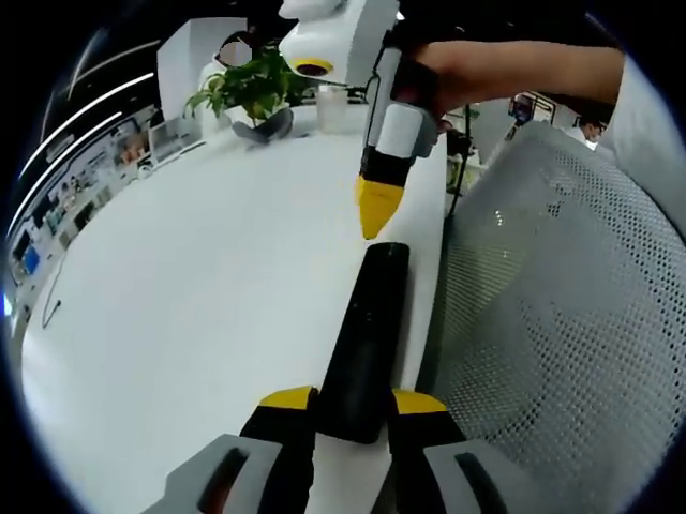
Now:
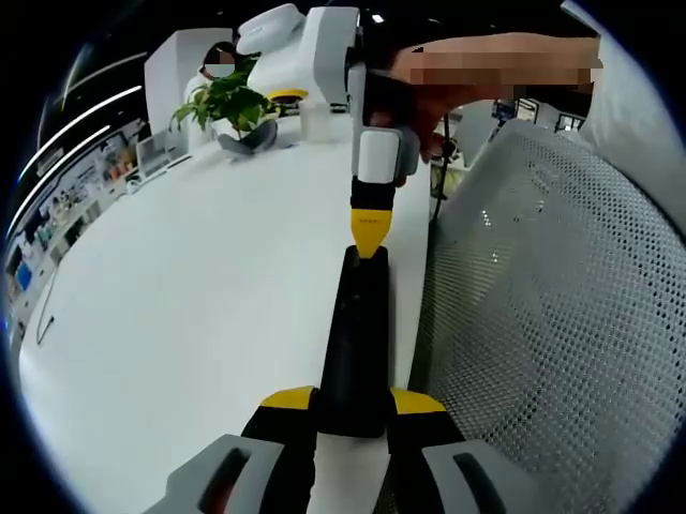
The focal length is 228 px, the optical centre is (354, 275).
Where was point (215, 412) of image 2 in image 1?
[220, 401]
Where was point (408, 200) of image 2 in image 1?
[423, 195]
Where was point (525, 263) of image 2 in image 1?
[538, 268]
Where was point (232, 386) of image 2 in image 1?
[238, 374]
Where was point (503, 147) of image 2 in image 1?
[521, 147]
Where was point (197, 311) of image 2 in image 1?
[206, 298]
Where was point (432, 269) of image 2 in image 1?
[444, 266]
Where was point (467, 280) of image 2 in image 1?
[479, 279]
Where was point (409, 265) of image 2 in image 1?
[422, 261]
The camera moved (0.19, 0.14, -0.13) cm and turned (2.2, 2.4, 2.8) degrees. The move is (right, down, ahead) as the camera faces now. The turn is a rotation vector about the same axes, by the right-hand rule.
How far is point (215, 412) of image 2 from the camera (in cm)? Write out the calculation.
In image 1: (220, 401)
Lens distortion: too large to triangulate
Depth ~ 10.9 cm
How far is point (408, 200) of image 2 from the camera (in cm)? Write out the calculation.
In image 1: (423, 195)
Lens distortion: small
Without the rotation = (423, 195) rotated by (-2.2, -2.4, -2.8) degrees = (408, 203)
Parallax in y = 203 - 200 = 3 px, too small to triangulate
Depth ~ 28.8 cm
